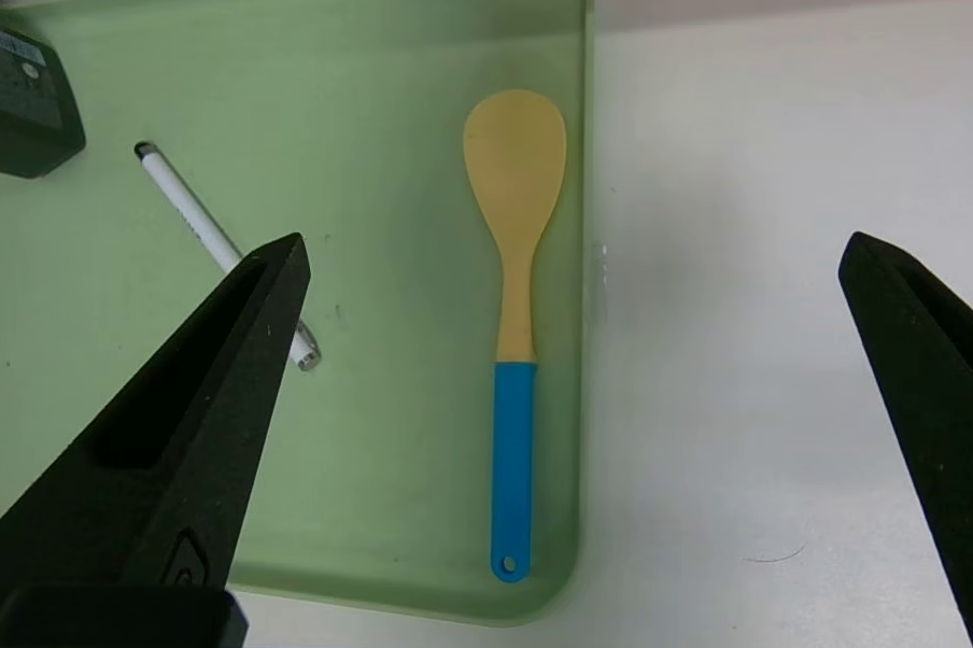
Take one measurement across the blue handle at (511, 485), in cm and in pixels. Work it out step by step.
True span ≈ 7.7 cm
Edges: (508, 581), (515, 363)
Apparent span = √((515 - 508)² + (581 - 363)²) = 218 px
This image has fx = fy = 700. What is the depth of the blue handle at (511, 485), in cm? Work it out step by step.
Depth = focal length · true span / apparent span = 700 · 7.7 / 218 = 24.7 cm
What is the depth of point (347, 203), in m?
0.298
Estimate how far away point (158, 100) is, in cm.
33.1
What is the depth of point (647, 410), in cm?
25.8
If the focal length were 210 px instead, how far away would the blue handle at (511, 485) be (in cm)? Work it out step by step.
Depth = focal length · true span / apparent span = 210 · 7.7 / 218 = 7.4 cm
